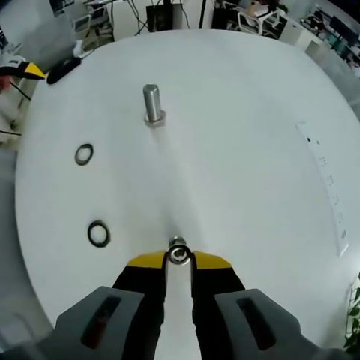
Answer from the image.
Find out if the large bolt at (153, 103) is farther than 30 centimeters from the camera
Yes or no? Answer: No.
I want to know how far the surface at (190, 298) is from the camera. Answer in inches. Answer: 6.2
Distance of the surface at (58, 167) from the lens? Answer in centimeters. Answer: 19.7
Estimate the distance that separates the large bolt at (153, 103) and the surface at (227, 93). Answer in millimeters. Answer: 152
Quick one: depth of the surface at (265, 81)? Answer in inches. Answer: 10.8
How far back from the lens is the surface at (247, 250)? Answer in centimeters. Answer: 17.7
